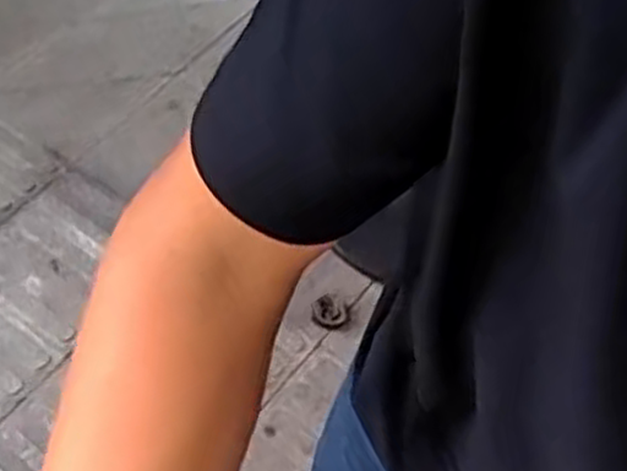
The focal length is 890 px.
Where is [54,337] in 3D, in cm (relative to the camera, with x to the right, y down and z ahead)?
(-41.8, 16.5, 140.9)

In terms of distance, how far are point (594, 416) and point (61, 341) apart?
48.19 inches

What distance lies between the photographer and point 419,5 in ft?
0.87

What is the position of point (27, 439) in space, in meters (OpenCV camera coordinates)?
(-0.441, 0.314, 1.338)

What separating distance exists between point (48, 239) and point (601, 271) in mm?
1429

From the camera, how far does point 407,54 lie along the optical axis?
0.887 feet

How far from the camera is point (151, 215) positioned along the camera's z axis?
1.157ft

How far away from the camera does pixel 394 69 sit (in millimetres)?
274

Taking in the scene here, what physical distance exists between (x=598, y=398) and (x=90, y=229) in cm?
136.4

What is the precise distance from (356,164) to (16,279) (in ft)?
4.41

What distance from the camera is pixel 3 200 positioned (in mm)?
1617

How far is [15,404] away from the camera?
1365 mm

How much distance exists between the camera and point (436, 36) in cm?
26.4

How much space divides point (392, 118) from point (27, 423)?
1214 mm

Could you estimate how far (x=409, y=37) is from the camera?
0.27 m

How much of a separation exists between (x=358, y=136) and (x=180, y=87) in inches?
61.87

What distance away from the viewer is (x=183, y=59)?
6.022 ft

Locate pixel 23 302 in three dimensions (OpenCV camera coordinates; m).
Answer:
(-0.484, 0.111, 1.458)
